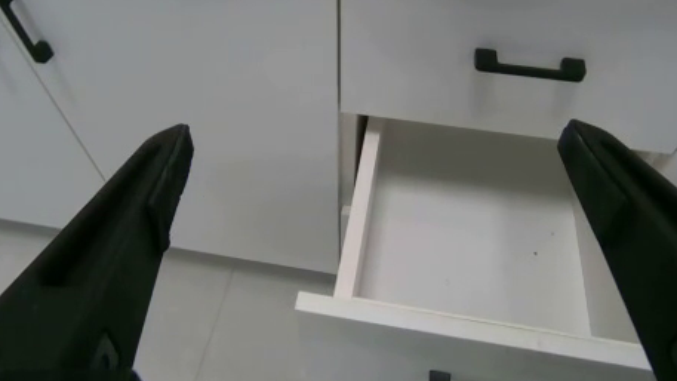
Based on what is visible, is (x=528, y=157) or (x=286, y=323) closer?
(x=528, y=157)

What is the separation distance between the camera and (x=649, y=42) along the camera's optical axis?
1.431ft

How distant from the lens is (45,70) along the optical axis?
610mm

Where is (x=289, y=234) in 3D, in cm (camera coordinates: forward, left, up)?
(82.5, 8.1, -7.4)

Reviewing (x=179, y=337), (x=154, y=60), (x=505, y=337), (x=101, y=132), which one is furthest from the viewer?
(x=179, y=337)

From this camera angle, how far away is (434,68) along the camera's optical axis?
1.645ft

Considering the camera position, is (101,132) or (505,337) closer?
(505,337)

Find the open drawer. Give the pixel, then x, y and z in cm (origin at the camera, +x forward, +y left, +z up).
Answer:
(465, 245), at (67.0, -17.5, -7.5)

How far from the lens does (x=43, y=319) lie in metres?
0.074

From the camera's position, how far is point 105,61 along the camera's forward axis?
0.578 m

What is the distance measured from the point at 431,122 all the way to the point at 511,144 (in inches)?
10.43

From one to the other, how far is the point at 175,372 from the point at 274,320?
0.198 meters

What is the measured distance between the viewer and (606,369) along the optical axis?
429 millimetres

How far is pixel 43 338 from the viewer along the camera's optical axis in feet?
0.234

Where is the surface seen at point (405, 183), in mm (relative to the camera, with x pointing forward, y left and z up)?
(724, -99, 11)

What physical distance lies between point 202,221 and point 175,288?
9.14 inches

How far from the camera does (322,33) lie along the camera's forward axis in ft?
1.605

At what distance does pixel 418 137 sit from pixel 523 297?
286 mm
